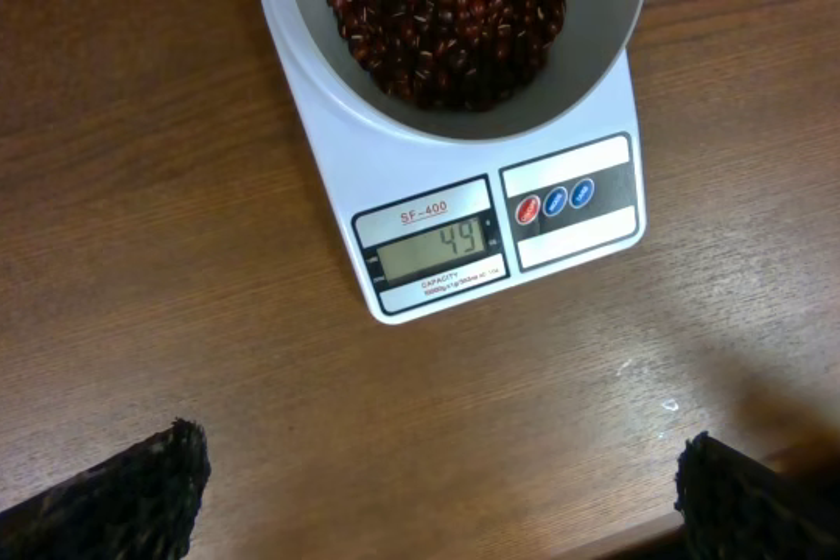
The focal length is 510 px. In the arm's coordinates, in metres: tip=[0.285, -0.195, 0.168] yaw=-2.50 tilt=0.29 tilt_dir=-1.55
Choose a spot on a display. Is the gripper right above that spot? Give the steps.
Display: pixel (442, 246)
Where the gripper would land: (395, 277)
Error right in the image ≈ 0.024 m
Error up in the image ≈ 0.015 m
Image right, in the arm's axes = (cos(yaw), sin(yaw)) = (cos(-2.50), sin(-2.50)) = (-0.801, -0.598)
Image up, in the arm's axes = (-sin(yaw), cos(yaw)) = (0.598, -0.801)
Move = error right × image right + error up × image up = 0.024 × (-0.801, -0.598) + 0.015 × (0.598, -0.801) = (-0.010, -0.026) m
Goal = tip + move = (0.285, -0.195) + (-0.010, -0.026) = (0.275, -0.221) m
Length of the move = √((-0.010)² + (-0.026)²) = 0.028 m
Lined up (within 0.02 m)? 0.028 ≥ 0.02, so no
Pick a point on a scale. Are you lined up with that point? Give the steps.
Scale: pixel (484, 199)
Where the gripper would land: (395, 277)
Error right in the image ≈ 0.043 m
Error up in the image ≈ 0.038 m
Image right, in the arm's axes = (cos(yaw), sin(yaw)) = (cos(-2.50), sin(-2.50)) = (-0.801, -0.598)
Image up, in the arm's axes = (-sin(yaw), cos(yaw)) = (0.598, -0.801)
Move = error right × image right + error up × image up = 0.043 × (-0.801, -0.598) + 0.038 × (0.598, -0.801) = (-0.012, -0.056) m
Goal = tip + move = (0.285, -0.195) + (-0.012, -0.056) = (0.273, -0.251) m
Length of the move = √((-0.012)² + (-0.056)²) = 0.057 m
Lined up (within 0.02 m)? 0.057 ≥ 0.02, so no
